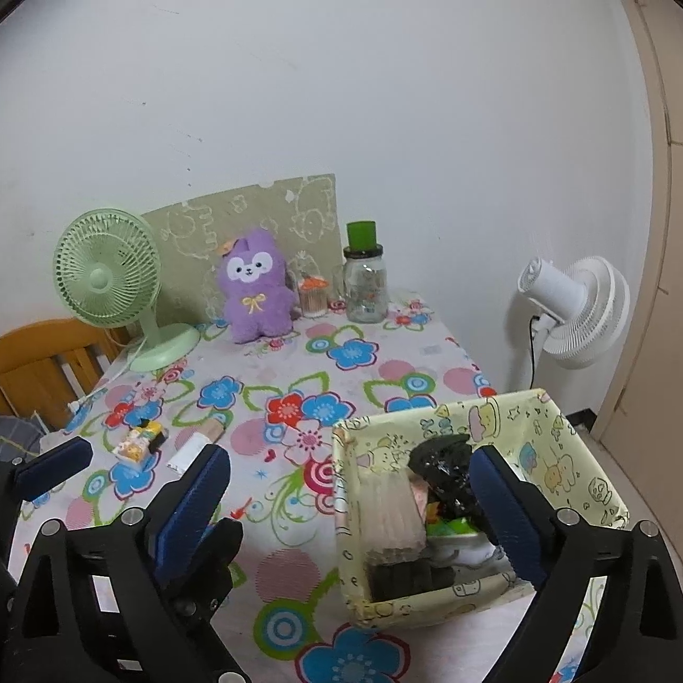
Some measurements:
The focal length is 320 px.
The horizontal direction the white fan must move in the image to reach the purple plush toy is left.
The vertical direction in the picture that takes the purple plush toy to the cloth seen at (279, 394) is down.
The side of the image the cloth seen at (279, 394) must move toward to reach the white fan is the right.
